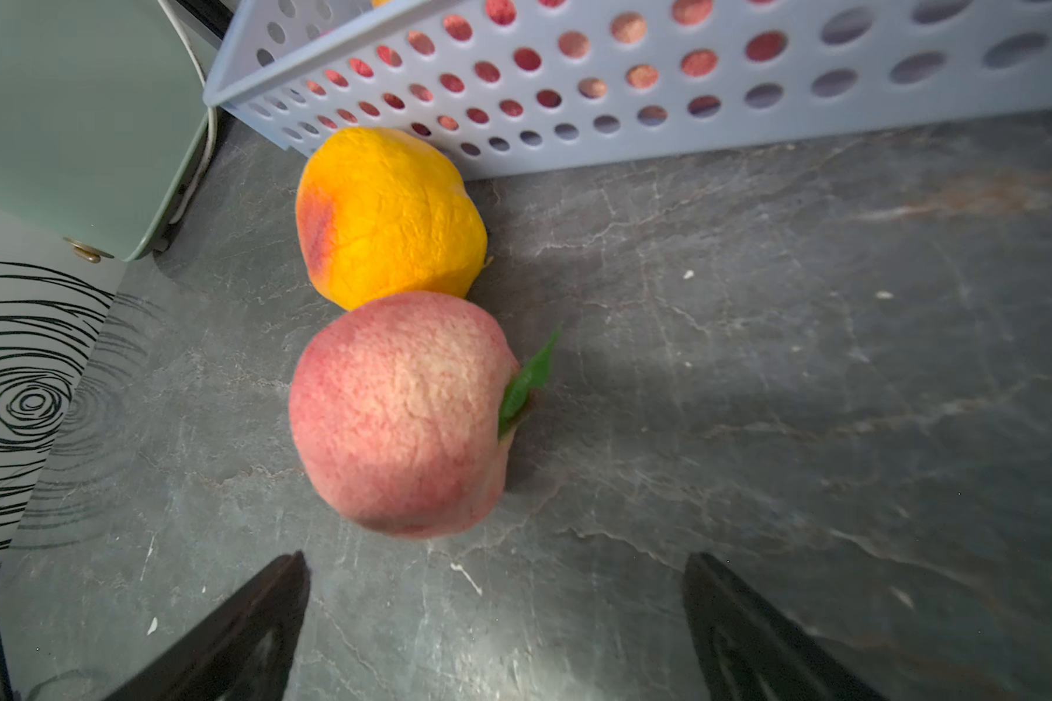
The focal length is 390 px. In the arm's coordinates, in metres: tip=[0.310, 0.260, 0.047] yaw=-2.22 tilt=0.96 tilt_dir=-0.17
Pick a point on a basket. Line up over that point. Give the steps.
Basket: at (532, 86)
Spot straight below the gripper: (562, 556)
Error right in the picture ≈ 0.016 m, ignoring height (the point only appears left of the landing spot because of the viewpoint)
Error up in the picture ≈ 0.130 m
Picture right, in the arm's axes = (cos(yaw), sin(yaw)) = (cos(-2.22), sin(-2.22)) = (-0.605, -0.797)
Picture up, in the arm's axes = (-sin(yaw), cos(yaw)) = (0.797, -0.605)
Move = error right · picture right + error up · picture up = 0.016 · (-0.605, -0.797) + 0.130 · (0.797, -0.605) = (0.094, -0.091) m
Goal = tip + move = (0.310, 0.260) + (0.094, -0.091) = (0.404, 0.169) m
Length of the move = √(0.094² + (-0.091)²) = 0.131 m
Lined up before moving (within 0.02 m)? 0.131 ≥ 0.02, so no
